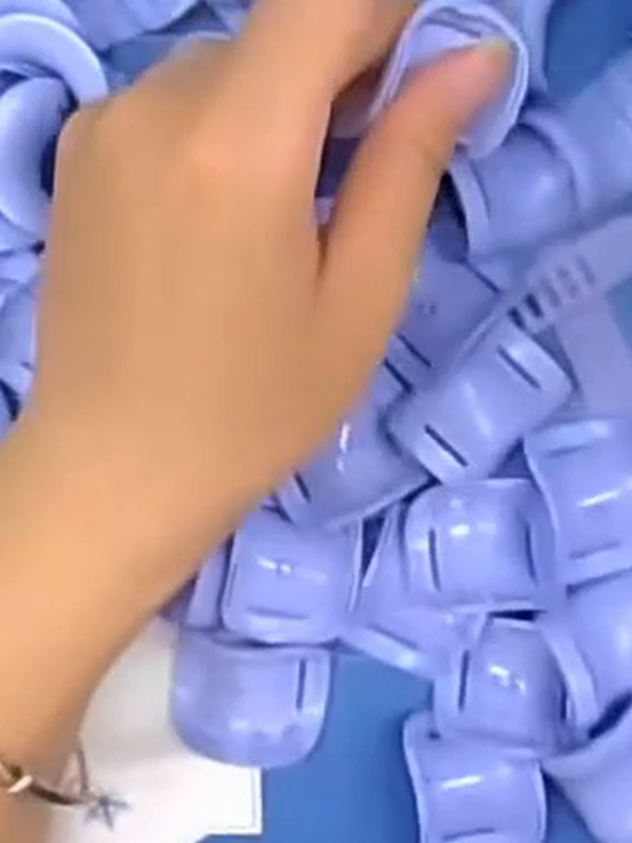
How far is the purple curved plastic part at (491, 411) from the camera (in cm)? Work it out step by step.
Edge pixels: (416, 462), (548, 349)
Real size ≈ 4.2 cm
Size in the image = √((548 − 416)² + (462 − 349)²) = 174 px
Focal length ≈ 1320 px
Depth = focal length × real size / size in the image = 1320 × 4.2 / 174 = 31.9 cm
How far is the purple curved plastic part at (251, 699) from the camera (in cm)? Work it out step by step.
Edge pixels: (170, 689), (327, 711)
Real size ≈ 3.9 cm
Size in the image = √((327 − 170)² + (711 − 689)²) = 159 px
Depth = focal length × real size / size in the image = 1320 × 3.9 / 159 = 32.4 cm
